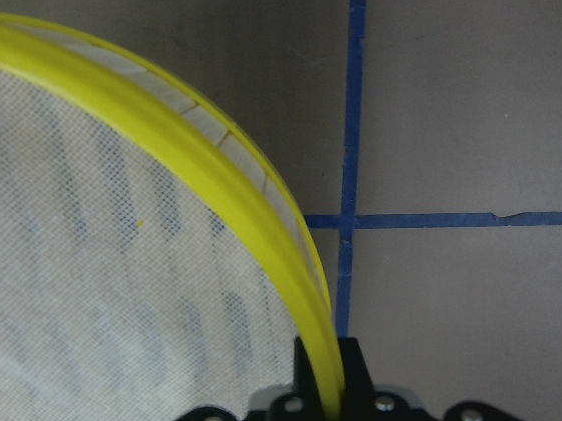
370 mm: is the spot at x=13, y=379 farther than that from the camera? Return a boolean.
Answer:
False
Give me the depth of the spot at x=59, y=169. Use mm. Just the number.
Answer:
139
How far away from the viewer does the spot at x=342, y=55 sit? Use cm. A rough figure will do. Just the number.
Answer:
28
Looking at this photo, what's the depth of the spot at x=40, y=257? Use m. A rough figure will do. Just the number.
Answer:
0.15
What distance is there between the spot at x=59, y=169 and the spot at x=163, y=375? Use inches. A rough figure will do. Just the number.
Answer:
3
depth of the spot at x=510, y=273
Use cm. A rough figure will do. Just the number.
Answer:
33
